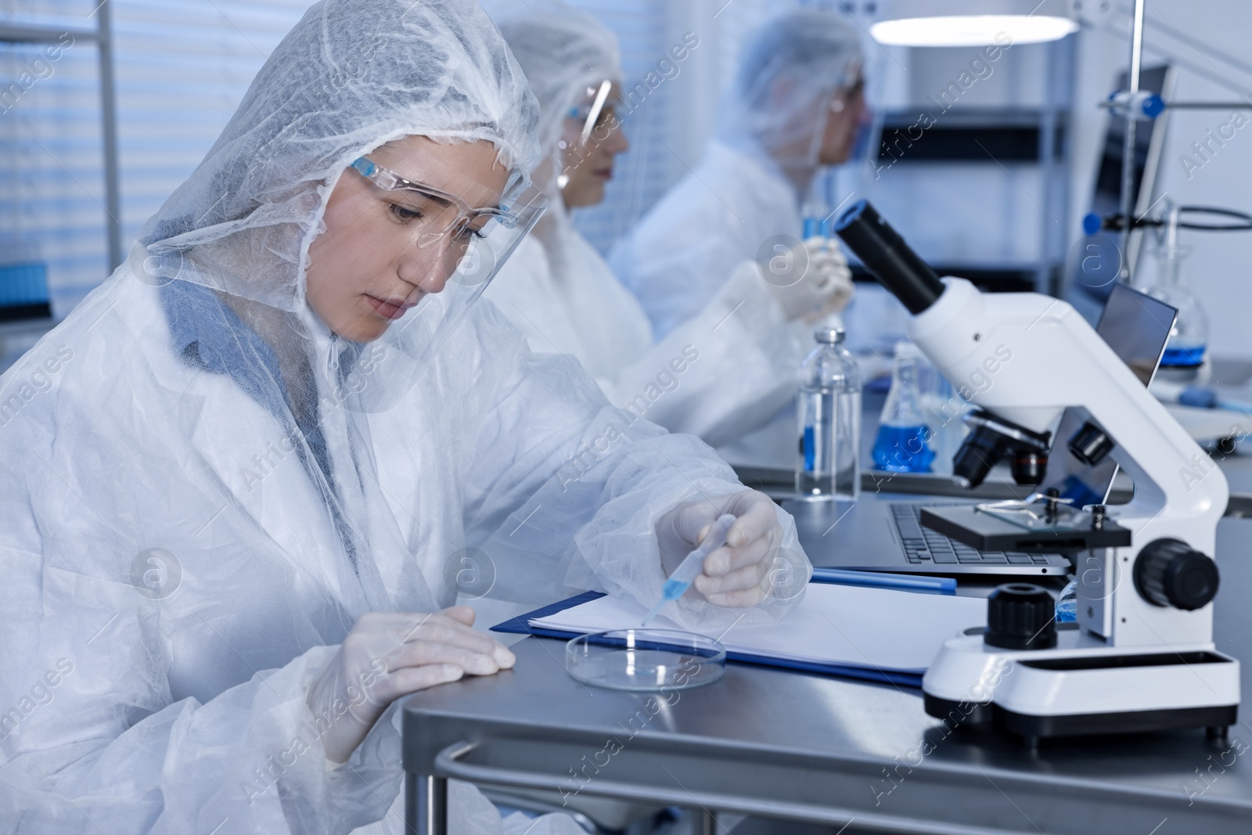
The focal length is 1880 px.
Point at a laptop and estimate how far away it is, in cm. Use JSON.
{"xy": [942, 555], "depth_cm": 146.4}
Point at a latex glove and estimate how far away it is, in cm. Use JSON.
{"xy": [394, 669], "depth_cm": 113.9}
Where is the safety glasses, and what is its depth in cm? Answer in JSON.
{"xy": [437, 208], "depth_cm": 134.1}
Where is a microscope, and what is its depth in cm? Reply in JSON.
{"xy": [1106, 546], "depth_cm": 107.6}
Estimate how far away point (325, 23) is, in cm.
135.1
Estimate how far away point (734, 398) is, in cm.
208.2
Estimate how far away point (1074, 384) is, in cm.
107.3
